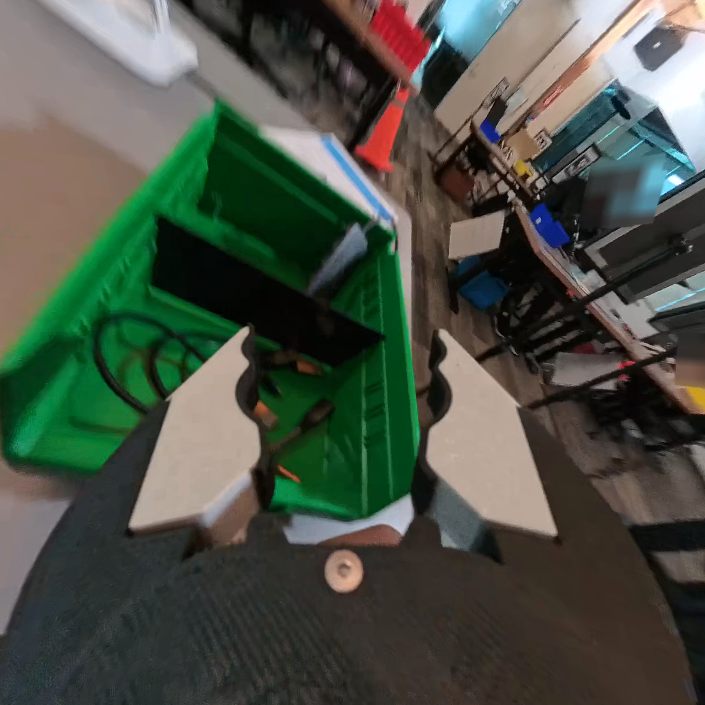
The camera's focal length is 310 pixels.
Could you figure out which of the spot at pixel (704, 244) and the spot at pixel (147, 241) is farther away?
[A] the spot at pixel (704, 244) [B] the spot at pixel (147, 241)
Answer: A
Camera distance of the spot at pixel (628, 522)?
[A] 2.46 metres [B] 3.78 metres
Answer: A
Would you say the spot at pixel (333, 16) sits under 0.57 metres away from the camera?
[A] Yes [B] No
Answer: B
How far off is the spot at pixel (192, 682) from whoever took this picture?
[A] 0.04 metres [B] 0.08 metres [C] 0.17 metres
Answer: A
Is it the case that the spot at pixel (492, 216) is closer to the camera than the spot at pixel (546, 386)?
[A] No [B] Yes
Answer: B
